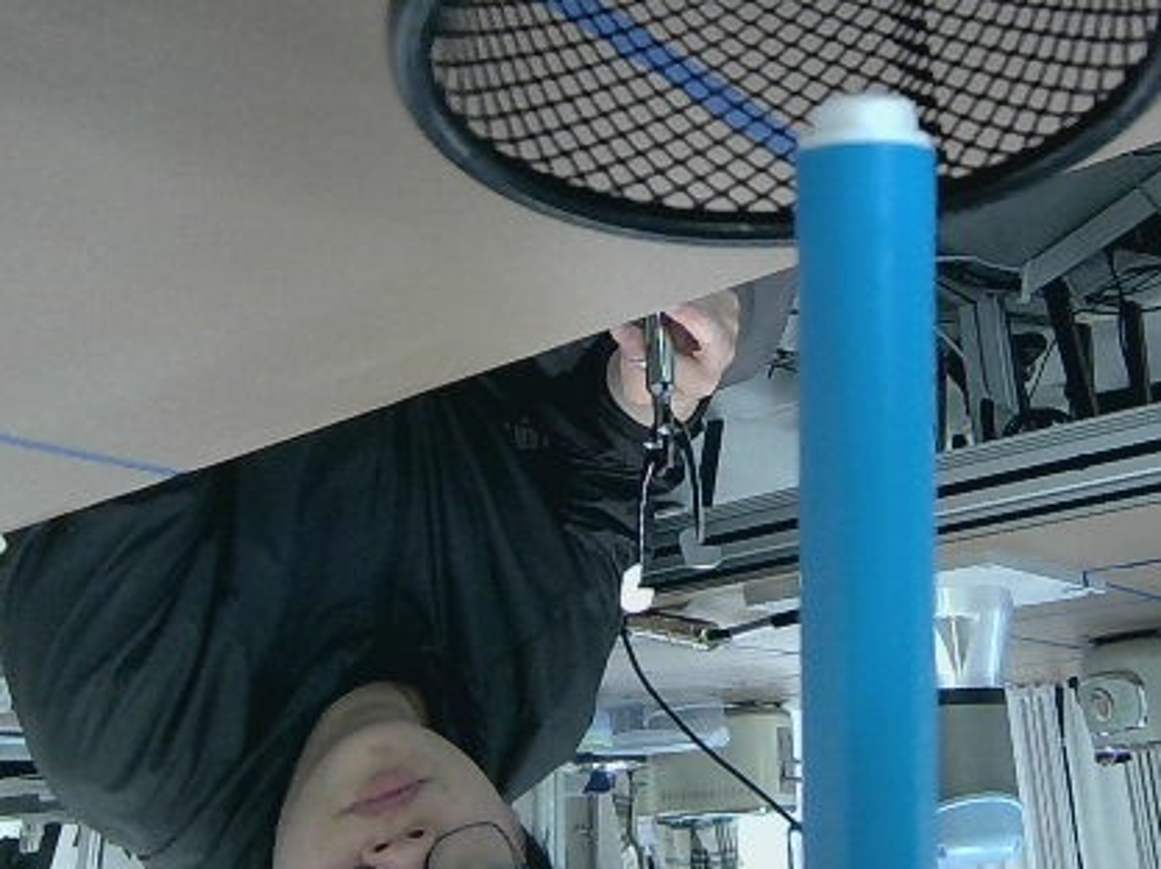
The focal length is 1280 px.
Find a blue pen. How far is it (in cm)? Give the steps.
Position in the image: (867, 538)
Endpoints: (799, 526), (932, 526)
Apparent span = 932 - 799 = 133 px
Physical span ≈ 1.3 cm
Distance = focal length * physical span / apparent span = 1280 * 1.3 / 133 = 12.5 cm
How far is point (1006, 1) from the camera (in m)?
0.17
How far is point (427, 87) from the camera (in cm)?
14.3
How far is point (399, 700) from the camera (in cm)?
88.8
